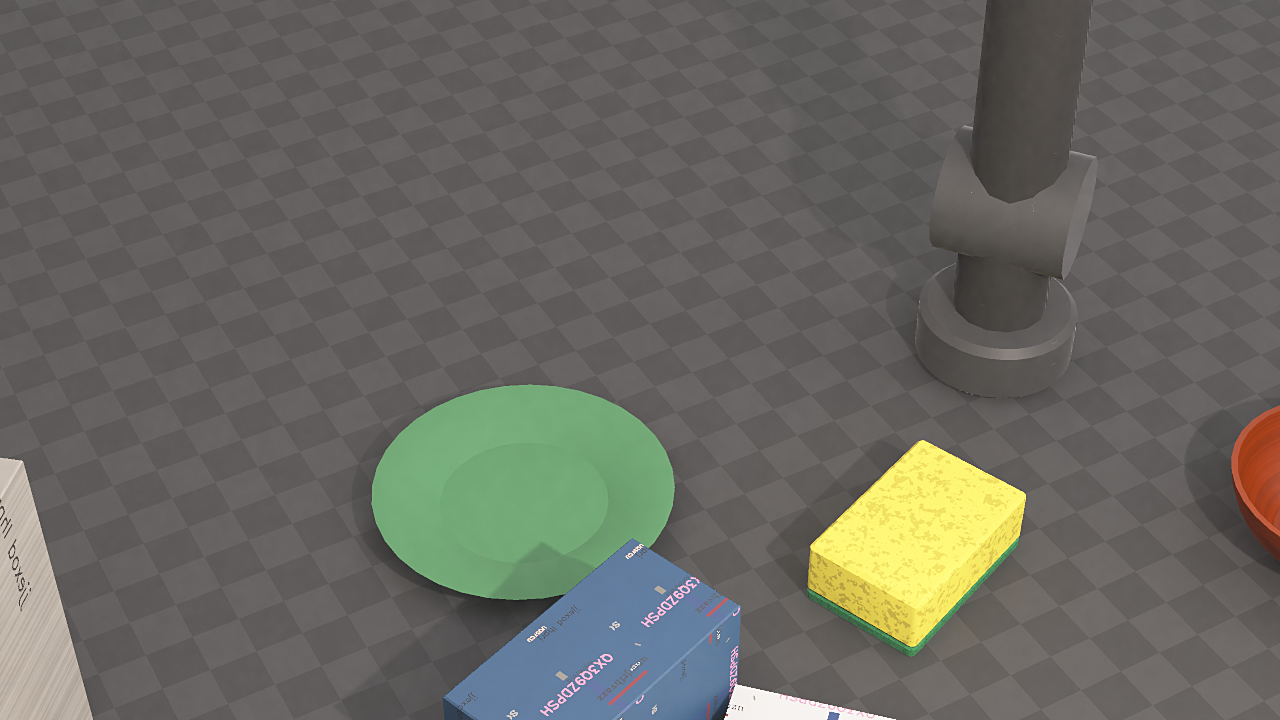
Q: Which is at a greater distance from the camera, the spot at x=1209, y=154 or the spot at x=510, y=477?
A: The spot at x=1209, y=154.
Q: Please tell me the depth of the spot at x=290, y=313 as seen from the camera. Roughly is fine. Don't use digits.
A: Forty-seven inches.
Q: Straight-line distance, the spot at x=1209, y=154 to the sponge at x=915, y=547? Roughly is fine. Don't use digits.
A: Seventeen inches.
Q: please estimate depth for the sponge at x=915, y=547
Roughly is fine. Don't use digits.
A: Thirty-nine inches.
Q: So is the spot at x=595, y=194 further from the camera than 20 inches, would you say?
A: Yep.
